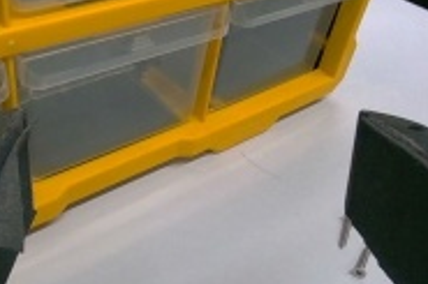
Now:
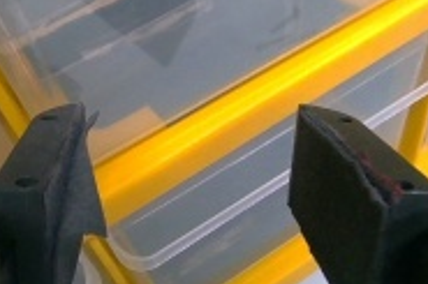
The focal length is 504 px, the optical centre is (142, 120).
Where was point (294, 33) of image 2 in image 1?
out of view
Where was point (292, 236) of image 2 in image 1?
[123, 145]
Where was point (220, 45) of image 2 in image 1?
out of view
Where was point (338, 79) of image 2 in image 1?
[163, 11]
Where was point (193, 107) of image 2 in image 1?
out of view
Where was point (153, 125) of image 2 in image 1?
out of view
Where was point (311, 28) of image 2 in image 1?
out of view
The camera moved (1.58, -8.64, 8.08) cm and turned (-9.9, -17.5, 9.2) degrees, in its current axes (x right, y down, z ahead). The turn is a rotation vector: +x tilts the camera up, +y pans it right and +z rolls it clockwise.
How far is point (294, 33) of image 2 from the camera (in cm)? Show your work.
Match in image 1: out of view, so can't triangulate
Depth by eye ≈ 12.4 cm
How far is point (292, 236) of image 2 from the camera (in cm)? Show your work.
Match in image 1: (123, 145)
Lens distortion: small
Without the rotation = (123, 145) rotated by (9.9, 17.5, -9.2) degrees = (278, 47)
Disparity in y = 47 - 236 = -189 px
Pixels from centre = 47 - 120 = -73 px
Depth = (focal length · move down - pixels from centre · move ahead) / disparity = (504 · (-8.64) - (-73) · 8.08) / (-189) = (-4354.56 - (-589.84)) / (-189) = -3764.72 / (-189) = 19.9 cm
